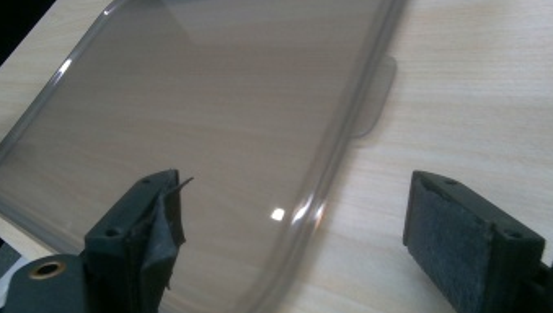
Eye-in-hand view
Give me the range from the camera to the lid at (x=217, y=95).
8.3 in
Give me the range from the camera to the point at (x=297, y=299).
5.2 in
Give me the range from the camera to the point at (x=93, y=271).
2.5 in
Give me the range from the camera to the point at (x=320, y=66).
7.2 in
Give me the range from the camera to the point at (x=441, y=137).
5.5 in
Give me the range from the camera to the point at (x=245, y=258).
5.8 in
